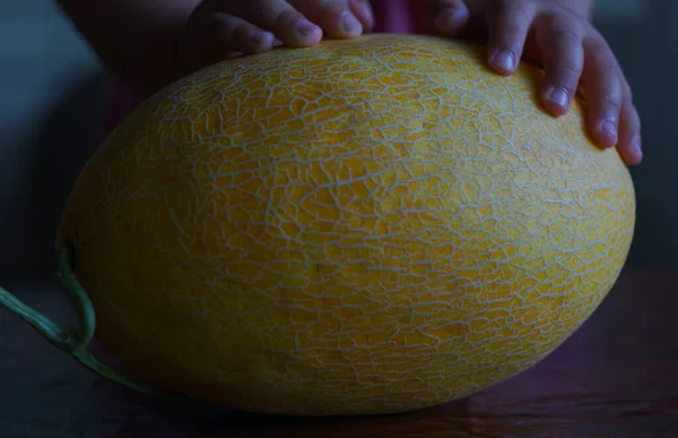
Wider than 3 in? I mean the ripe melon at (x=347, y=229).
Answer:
yes
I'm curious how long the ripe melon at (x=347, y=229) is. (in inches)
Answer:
9.6 in
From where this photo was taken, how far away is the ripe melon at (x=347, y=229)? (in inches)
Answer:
19.9 in
